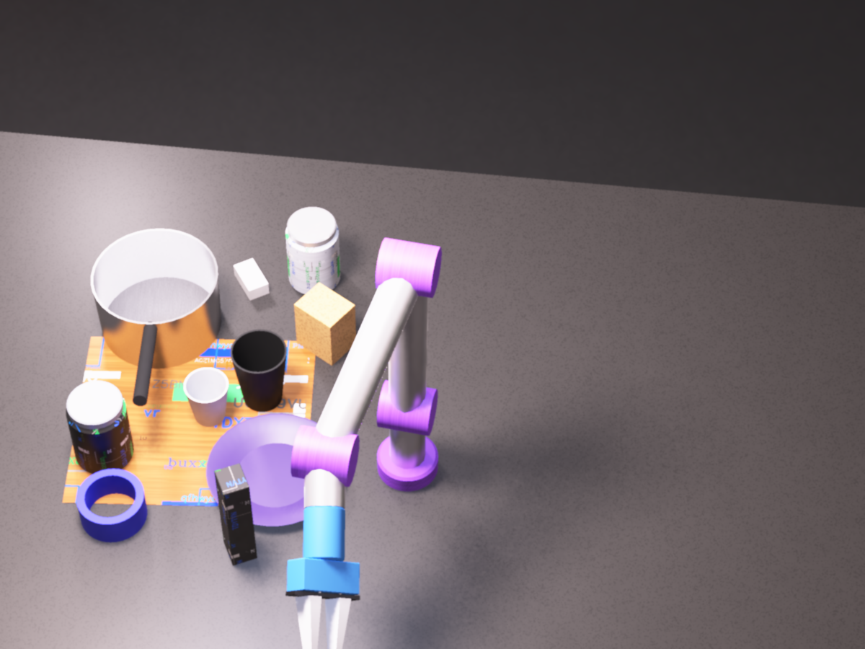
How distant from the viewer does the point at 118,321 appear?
3.02 m

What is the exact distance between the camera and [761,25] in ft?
15.59

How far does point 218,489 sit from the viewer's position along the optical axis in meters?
2.76

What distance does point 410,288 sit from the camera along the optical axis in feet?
8.55

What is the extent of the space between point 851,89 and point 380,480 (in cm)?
212.4

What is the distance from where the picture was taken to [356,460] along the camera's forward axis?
8.557 feet

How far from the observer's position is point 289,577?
8.304ft

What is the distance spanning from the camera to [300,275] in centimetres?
315.6

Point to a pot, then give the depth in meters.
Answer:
(157, 301), 3.178 meters

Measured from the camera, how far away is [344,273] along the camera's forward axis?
3.23 metres

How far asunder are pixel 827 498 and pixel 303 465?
0.86 m

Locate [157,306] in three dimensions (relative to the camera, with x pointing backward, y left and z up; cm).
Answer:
(-317.2, 45.0, 3.0)

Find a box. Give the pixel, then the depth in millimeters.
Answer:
(325, 324), 3030 millimeters

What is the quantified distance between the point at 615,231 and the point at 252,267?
0.62 metres

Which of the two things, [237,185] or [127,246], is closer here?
[127,246]

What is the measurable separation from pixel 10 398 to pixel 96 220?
39.3 centimetres

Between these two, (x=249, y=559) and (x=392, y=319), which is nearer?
(x=392, y=319)

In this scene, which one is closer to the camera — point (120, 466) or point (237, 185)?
point (120, 466)

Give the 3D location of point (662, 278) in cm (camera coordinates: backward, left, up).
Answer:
(-322.5, -38.2, 7.6)
